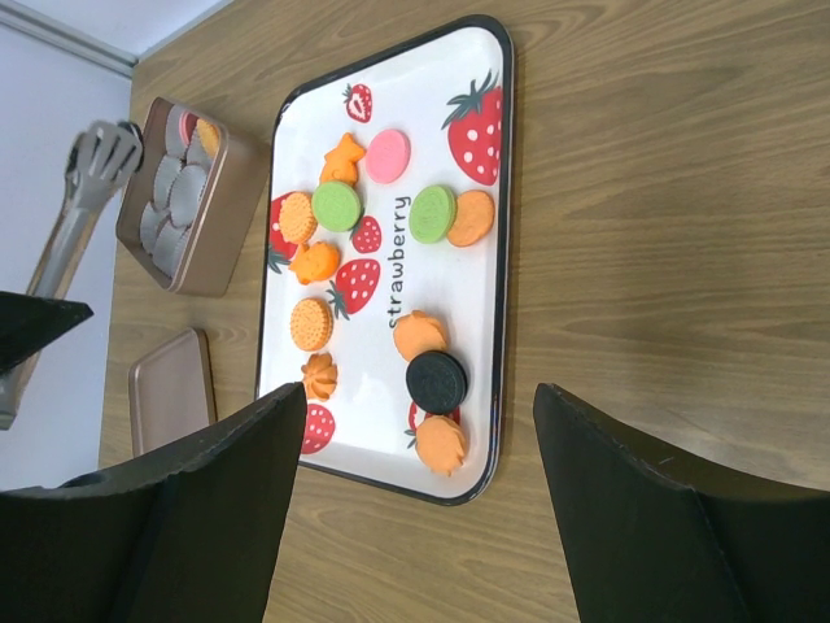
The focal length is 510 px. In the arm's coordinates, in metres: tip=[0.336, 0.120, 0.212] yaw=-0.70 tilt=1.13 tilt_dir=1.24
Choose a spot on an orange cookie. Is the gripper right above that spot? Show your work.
Orange cookie: pixel (313, 323)
Spot straight below the gripper: (620, 372)
Error right in the picture ≈ -0.258 m
Error up in the picture ≈ 0.044 m
Picture right, in the arm's axes = (cos(yaw), sin(yaw)) = (cos(-0.70), sin(-0.70)) = (0.765, -0.644)
Picture up, in the arm's axes = (-sin(yaw), cos(yaw)) = (0.644, 0.765)
Move = error right * picture right + error up * picture up = -0.258 * (0.765, -0.644) + 0.044 * (0.644, 0.765) = (-0.169, 0.200) m
New position = tip + move = (0.336, 0.120) + (-0.169, 0.200) = (0.167, 0.320) m
Distance to move = sqrt((-0.169)^2 + 0.200^2) = 0.262 m
Lined up (within 0.02 m)? 0.262 >= 0.02, so no
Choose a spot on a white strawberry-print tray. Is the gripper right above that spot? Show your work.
White strawberry-print tray: pixel (391, 275)
Spot straight below the gripper: (620, 372)
Error right in the picture ≈ -0.176 m
Error up in the picture ≈ 0.079 m
Picture right, in the arm's axes = (cos(yaw), sin(yaw)) = (cos(-0.70), sin(-0.70)) = (0.765, -0.644)
Picture up, in the arm's axes = (-sin(yaw), cos(yaw)) = (0.644, 0.765)
Move = error right * picture right + error up * picture up = -0.176 * (0.765, -0.644) + 0.079 * (0.644, 0.765) = (-0.084, 0.174) m
New position = tip + move = (0.336, 0.120) + (-0.084, 0.174) = (0.252, 0.294) m
Distance to move = sqrt((-0.084)^2 + 0.174^2) = 0.193 m
Lined up (within 0.02 m)? 0.193 >= 0.02, so no
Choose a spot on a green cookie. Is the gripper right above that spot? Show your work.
Green cookie: pixel (431, 214)
Spot straight below the gripper: (620, 372)
Error right in the picture ≈ -0.128 m
Error up in the picture ≈ 0.117 m
Picture right, in the arm's axes = (cos(yaw), sin(yaw)) = (cos(-0.70), sin(-0.70)) = (0.765, -0.644)
Picture up, in the arm's axes = (-sin(yaw), cos(yaw)) = (0.644, 0.765)
Move = error right * picture right + error up * picture up = -0.128 * (0.765, -0.644) + 0.117 * (0.644, 0.765) = (-0.023, 0.172) m
New position = tip + move = (0.336, 0.120) + (-0.023, 0.172) = (0.313, 0.292) m
Distance to move = sqrt((-0.023)^2 + 0.172^2) = 0.174 m
Lined up (within 0.02 m)? 0.174 >= 0.02, so no
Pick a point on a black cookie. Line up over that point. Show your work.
Black cookie: pixel (436, 377)
Spot straight below the gripper: (620, 372)
Error right in the picture ≈ -0.118 m
Error up in the picture ≈ -0.003 m
Picture right, in the arm's axes = (cos(yaw), sin(yaw)) = (cos(-0.70), sin(-0.70)) = (0.765, -0.644)
Picture up, in the arm's axes = (-sin(yaw), cos(yaw)) = (0.644, 0.765)
Move = error right * picture right + error up * picture up = -0.118 * (0.765, -0.644) + (-0.003) * (0.644, 0.765) = (-0.092, 0.074) m
New position = tip + move = (0.336, 0.120) + (-0.092, 0.074) = (0.244, 0.194) m
Distance to move = sqrt((-0.092)^2 + 0.074^2) = 0.118 m
Lined up already (within 0.02 m)? 0.118 >= 0.02, so no
